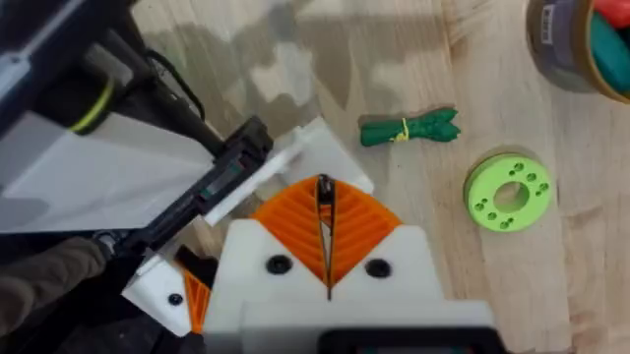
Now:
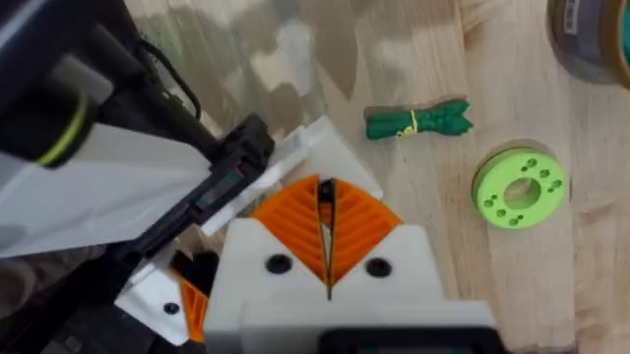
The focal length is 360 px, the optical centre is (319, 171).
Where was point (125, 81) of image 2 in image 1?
[138, 82]
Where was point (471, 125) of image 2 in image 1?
[459, 131]
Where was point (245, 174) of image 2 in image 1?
[246, 166]
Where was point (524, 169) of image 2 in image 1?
[512, 173]
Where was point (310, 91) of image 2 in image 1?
[307, 102]
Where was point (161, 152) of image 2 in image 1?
[171, 143]
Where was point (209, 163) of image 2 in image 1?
[212, 157]
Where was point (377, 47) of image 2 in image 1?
[369, 61]
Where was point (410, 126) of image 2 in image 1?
[402, 132]
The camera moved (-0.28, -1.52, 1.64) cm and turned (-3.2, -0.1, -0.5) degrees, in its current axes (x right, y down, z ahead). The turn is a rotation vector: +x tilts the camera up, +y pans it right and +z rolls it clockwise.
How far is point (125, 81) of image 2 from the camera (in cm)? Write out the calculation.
Match in image 1: (138, 82)
Lens distortion: small
With the camera's turn undone = (138, 82) rotated by (3.2, 0.1, 0.5) degrees = (137, 59)
Parallax in y = 59 - 81 = -22 px
Pixels from centre = 59 - 171 = -112 px
Depth = (focal length * move down - pixels from centre * move ahead) / parallax = (360 * (-1.52) - (-112) * 1.64) / (-22) = (-547.2 - (-183.68)) / (-22) = -363.52 / (-22) = 16.5 cm
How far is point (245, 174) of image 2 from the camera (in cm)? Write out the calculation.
Match in image 1: (246, 166)
Lens distortion: small
With the camera's turn undone = (246, 166) rotated by (3.2, 0.1, 0.5) degrees = (247, 145)
Parallax in y = 145 - 174 = -29 px
Pixels from centre = 145 - 171 = -26 px
Depth = (focal length * move down - pixels from centre * move ahead) / parallax = (360 * (-1.52) - (-26) * 1.64) / (-29) = (-547.2 - (-42.64)) / (-29) = -504.56 / (-29) = 17.4 cm
